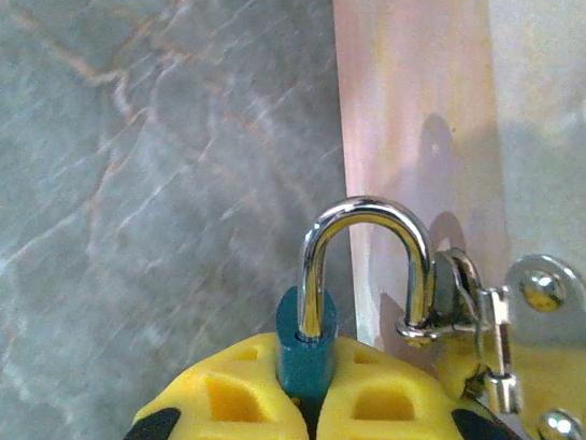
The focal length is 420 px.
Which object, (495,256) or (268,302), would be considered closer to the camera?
(495,256)

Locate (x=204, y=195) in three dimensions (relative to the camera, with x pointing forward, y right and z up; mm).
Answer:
(114, -23, 7)

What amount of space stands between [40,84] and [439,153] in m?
0.098

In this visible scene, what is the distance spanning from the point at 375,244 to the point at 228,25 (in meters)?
0.074

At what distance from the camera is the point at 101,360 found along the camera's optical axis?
0.106 m

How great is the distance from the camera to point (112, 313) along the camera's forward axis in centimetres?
10.8

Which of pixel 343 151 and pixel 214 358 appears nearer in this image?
pixel 214 358

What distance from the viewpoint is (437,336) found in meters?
0.071

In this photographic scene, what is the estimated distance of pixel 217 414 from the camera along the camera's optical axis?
2.71 inches

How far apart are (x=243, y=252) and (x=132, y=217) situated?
0.030 m

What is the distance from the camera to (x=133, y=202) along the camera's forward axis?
0.110m

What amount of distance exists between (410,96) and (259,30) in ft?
0.180

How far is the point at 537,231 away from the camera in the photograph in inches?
2.08

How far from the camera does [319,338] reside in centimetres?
7.3

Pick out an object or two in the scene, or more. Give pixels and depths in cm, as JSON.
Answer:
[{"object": "blue padlock", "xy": [304, 343], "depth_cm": 7.2}]

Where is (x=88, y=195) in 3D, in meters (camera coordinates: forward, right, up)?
(0.108, -0.051, 0.006)

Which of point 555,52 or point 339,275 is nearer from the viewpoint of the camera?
point 555,52

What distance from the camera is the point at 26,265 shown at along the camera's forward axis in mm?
104
